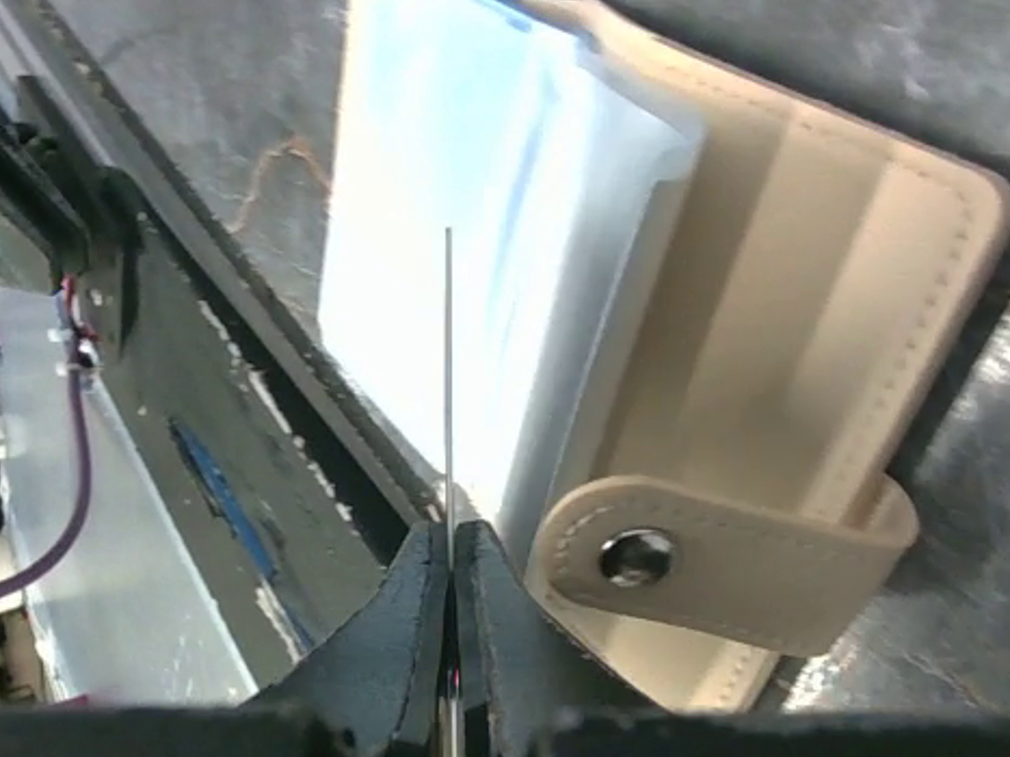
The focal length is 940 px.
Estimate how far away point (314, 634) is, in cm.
30.4
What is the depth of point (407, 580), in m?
0.113
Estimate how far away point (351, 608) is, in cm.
27.9
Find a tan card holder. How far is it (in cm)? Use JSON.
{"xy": [732, 524], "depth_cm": 12.0}
